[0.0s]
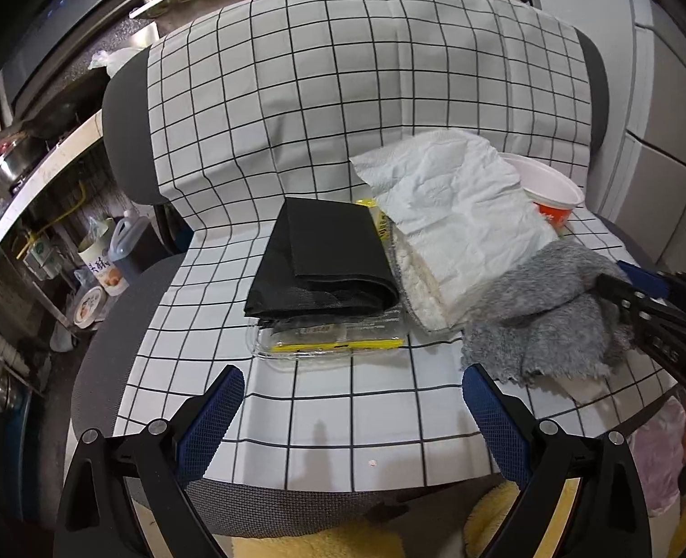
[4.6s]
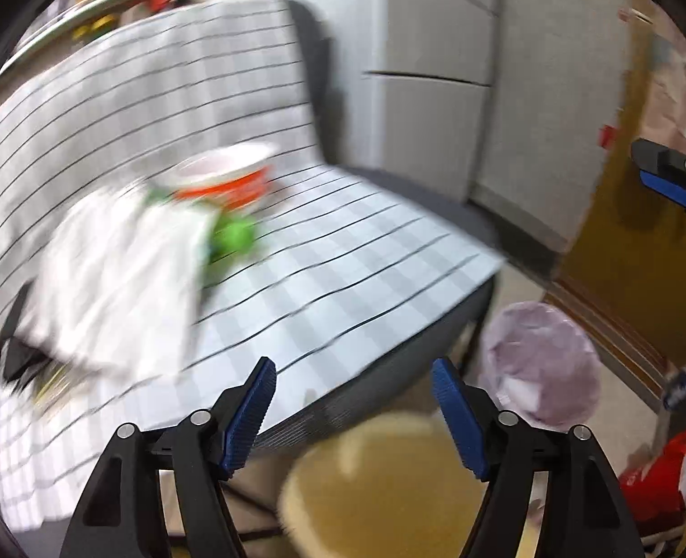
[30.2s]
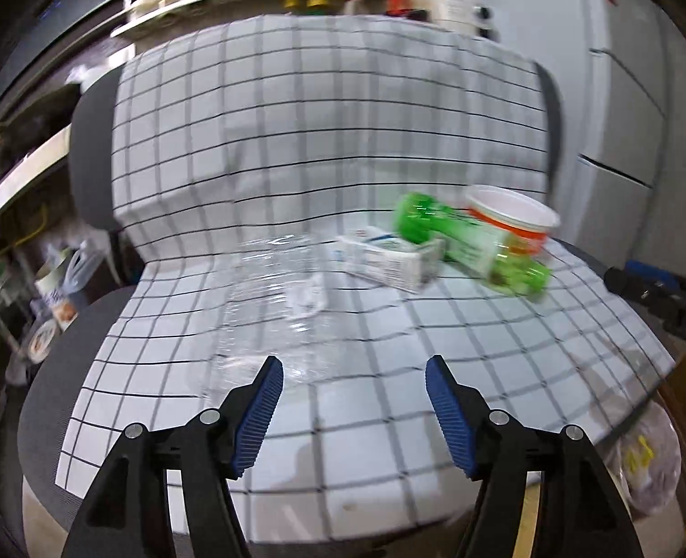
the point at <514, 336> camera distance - 0.224 meters
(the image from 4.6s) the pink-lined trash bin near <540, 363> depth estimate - 0.443 meters
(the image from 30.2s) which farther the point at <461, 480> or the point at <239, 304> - the point at <239, 304>
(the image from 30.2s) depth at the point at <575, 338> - 0.212 meters
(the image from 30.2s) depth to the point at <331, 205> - 0.358 meters
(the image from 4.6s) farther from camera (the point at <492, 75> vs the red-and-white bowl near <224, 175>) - the point at <492, 75>
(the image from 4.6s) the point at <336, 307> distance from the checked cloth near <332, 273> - 0.041 meters
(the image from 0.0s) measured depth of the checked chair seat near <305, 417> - 0.184 meters
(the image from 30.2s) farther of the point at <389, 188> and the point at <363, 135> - the point at <389, 188>
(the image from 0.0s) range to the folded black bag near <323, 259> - 0.185 meters
